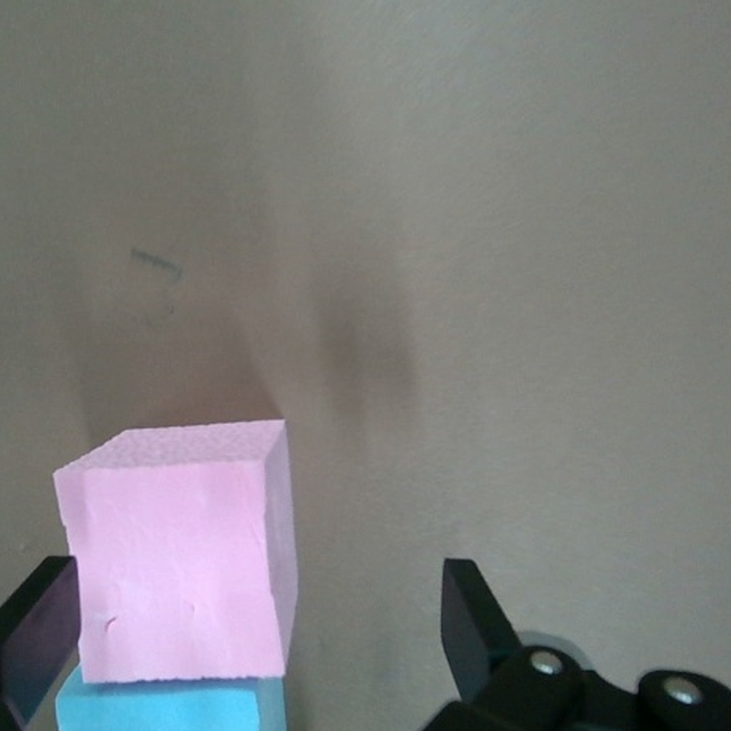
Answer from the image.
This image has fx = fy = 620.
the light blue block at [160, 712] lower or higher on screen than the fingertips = lower
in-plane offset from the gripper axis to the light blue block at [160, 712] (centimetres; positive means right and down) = (-3.0, 3.9)
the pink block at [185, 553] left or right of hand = left
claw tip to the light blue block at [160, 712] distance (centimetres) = 5.0
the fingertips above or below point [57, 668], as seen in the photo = above
